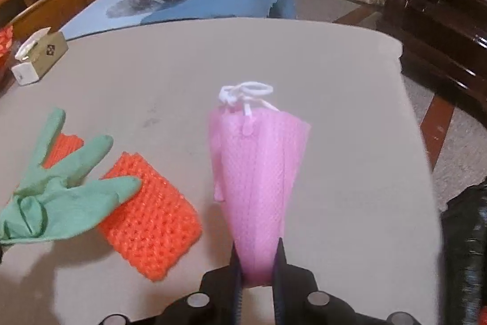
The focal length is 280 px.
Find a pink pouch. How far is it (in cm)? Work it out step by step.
Position in the image: (257, 177)
Edges: (213, 172), (291, 193)
Span in pixels = √((291 - 213)² + (193 - 172)²) = 81 px
Real span ≈ 3.5 cm
Distance from the camera = focal length · real span / span in pixels = 280 · 3.5 / 81 = 12.1 cm
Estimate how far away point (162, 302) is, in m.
0.199
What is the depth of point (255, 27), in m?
0.422
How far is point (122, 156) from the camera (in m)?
0.234
